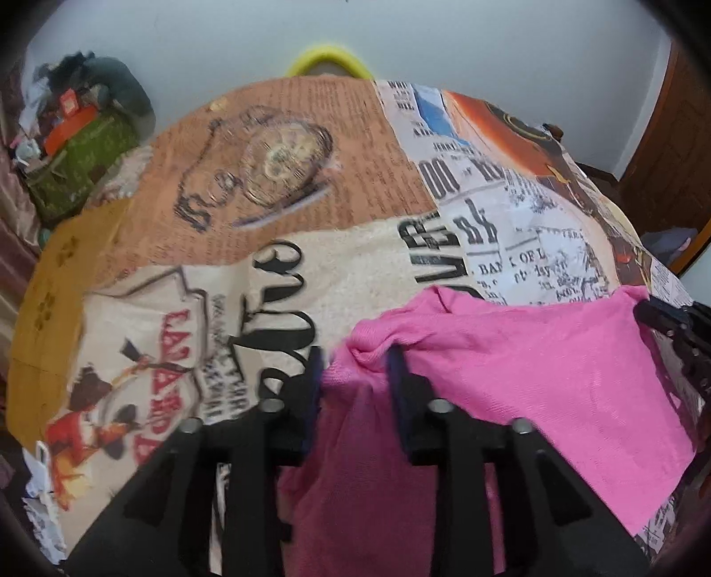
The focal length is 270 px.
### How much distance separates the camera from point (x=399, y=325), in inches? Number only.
4.9

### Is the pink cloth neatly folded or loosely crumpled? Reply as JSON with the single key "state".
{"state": "loosely crumpled"}

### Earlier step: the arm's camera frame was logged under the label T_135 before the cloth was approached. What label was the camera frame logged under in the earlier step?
T_135

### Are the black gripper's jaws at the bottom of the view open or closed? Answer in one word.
Open

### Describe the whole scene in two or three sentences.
A pink cloth lies on a surface covered with a fabric printed with newspaper-style text and pictures, including a pocket watch. Black gripper jaws reach in from the bottom, and another dark gripper is at the right edge beside the cloth. Behind are a pale wall, a brown door on the right and a pile of assorted items on the left.

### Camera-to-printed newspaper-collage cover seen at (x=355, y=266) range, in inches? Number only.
7.8

